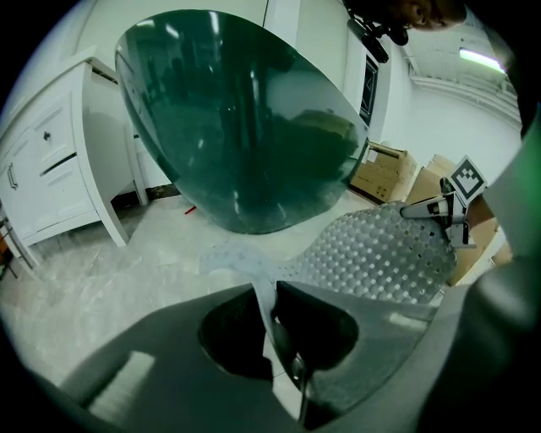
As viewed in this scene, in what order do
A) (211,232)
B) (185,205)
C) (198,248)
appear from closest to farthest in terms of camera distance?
(198,248) → (211,232) → (185,205)

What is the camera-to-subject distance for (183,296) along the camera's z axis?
10.89 inches

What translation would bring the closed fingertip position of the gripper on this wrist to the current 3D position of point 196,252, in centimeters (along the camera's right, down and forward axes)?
(-27.8, 7.1, 30.1)

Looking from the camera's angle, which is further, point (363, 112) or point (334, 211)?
point (363, 112)

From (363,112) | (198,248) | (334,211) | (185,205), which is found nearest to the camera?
(198,248)

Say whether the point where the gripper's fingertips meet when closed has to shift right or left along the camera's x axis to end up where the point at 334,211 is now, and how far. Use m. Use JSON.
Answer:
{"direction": "right", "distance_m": 0.405}

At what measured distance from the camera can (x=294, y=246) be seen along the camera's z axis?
1.622 ft

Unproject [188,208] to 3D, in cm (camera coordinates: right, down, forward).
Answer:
(-46.5, -5.2, 64.2)

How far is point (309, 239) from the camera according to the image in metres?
0.538

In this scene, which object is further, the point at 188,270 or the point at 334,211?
the point at 334,211

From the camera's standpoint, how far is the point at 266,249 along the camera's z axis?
466 mm

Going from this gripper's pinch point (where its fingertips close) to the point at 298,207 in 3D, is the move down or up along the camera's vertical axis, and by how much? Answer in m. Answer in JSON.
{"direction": "up", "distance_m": 0.094}

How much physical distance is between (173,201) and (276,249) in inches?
27.78

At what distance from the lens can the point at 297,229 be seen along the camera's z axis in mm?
587

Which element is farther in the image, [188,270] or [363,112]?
[363,112]

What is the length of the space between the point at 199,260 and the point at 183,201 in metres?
0.497

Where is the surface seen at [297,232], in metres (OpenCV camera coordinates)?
(0.114, 0.066, 0.571)

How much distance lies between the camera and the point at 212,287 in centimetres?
31.7

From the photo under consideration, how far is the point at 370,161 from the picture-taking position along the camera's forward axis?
95.0 centimetres

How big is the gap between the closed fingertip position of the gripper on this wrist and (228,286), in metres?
0.290

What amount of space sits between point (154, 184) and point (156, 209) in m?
0.186

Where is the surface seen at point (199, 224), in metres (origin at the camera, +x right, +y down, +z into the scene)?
(-0.334, 0.031, 0.540)

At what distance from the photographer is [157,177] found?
62.5 cm

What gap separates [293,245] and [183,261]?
411 millimetres

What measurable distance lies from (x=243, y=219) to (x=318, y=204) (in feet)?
1.185

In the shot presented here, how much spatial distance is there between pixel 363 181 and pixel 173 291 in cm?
152.8

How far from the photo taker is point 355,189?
117.3cm
